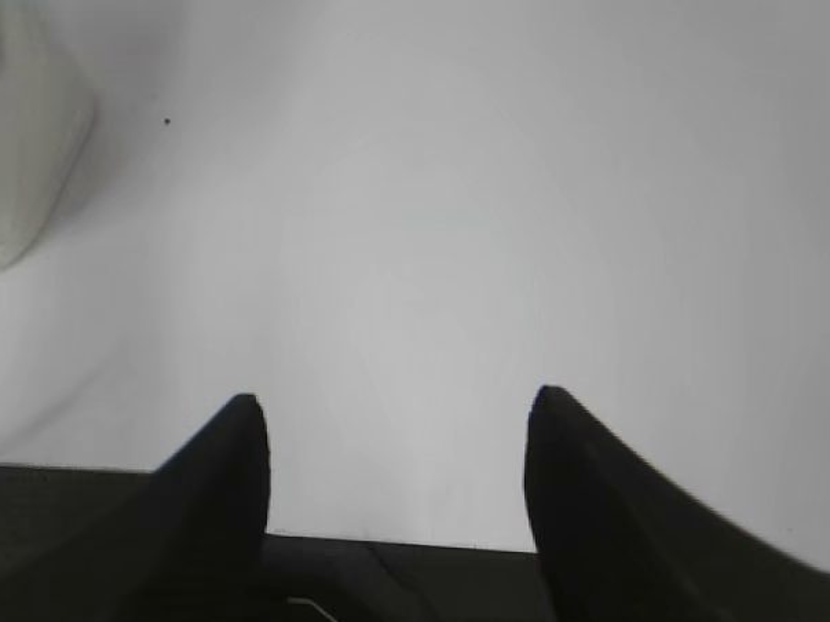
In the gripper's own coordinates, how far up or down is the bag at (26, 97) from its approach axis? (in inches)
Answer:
The TCP, moving up or down in the end effector's frame to center on the bag at (26, 97), needs to go 1.2 in up.
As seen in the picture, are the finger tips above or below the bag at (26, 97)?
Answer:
In the picture, the finger tips are below the bag at (26, 97).
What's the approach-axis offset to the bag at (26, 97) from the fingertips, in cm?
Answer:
Still 23.1 cm.
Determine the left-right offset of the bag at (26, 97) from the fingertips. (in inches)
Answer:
For the bag at (26, 97): 6.6 in to the left.
